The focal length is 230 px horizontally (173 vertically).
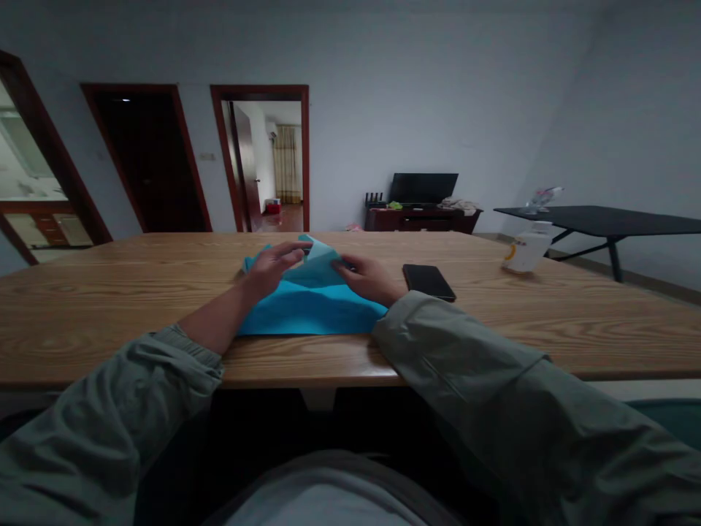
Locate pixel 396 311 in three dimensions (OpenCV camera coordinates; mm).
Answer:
(55, 82, 304)

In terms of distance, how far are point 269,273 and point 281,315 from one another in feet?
0.42

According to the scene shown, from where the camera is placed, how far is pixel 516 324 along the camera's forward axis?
16.09 inches

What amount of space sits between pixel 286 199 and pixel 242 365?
5.82m

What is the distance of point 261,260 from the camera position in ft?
0.97

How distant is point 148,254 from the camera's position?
563 mm

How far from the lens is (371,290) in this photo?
341 mm

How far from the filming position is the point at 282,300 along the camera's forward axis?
1.310 ft

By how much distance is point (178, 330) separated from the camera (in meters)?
0.22

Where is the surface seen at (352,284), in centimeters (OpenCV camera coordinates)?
(0.1, 4.2, 34.6)

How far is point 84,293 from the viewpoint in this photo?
0.36 m

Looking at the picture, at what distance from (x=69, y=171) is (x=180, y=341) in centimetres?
249.4

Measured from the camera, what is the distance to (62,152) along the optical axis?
1.33 m

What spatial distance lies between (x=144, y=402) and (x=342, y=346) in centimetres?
21.9

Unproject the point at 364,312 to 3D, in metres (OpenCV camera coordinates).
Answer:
(0.020, 0.107, 0.383)

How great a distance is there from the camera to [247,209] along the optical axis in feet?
8.29
